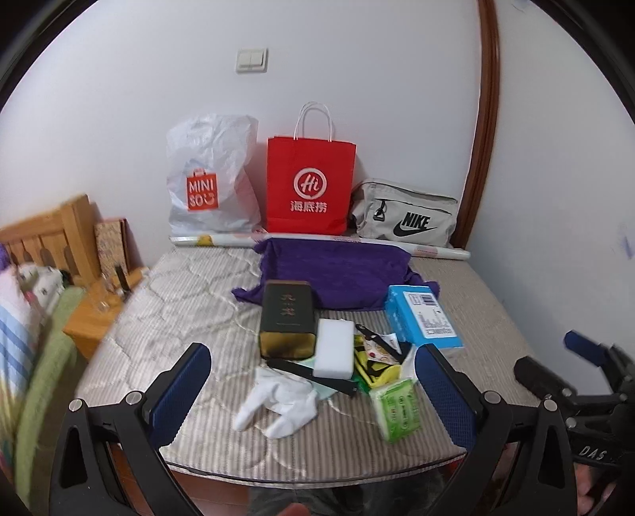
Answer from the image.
<question>Q: distance between the purple towel seen at (x=337, y=273) and the striped mattress seen at (x=178, y=310) in inches?</question>
<answer>13.6 inches</answer>
<question>Please tell me whether the red paper bag seen at (x=310, y=186) or the yellow patterned pouch seen at (x=386, y=377) is farther from the camera.</question>
<answer>the red paper bag</answer>
<question>distance camera the white sponge block seen at (x=335, y=349)
Measure in inches.</question>
<answer>12.1 inches</answer>
<question>Between the purple towel seen at (x=337, y=273) and the striped mattress seen at (x=178, y=310), what's closest to the camera?</question>
<answer>the striped mattress</answer>
<question>Depth reading at the white Miniso bag seen at (x=210, y=178) in inches?</question>
<answer>20.3 inches</answer>
<question>How far off is the rolled sheet seen at (x=222, y=240) from whoever took this picture in inches?</question>
<answer>23.2 inches</answer>
<question>Could you estimate how much farther the green tissue pack seen at (x=397, y=409) is from the camera than pixel (x=151, y=412) in inches?</question>
<answer>7.7 inches</answer>
<question>Guess how far the blue box seen at (x=424, y=313) is from the lens. Measure in inches.</question>
<answer>14.8 inches</answer>
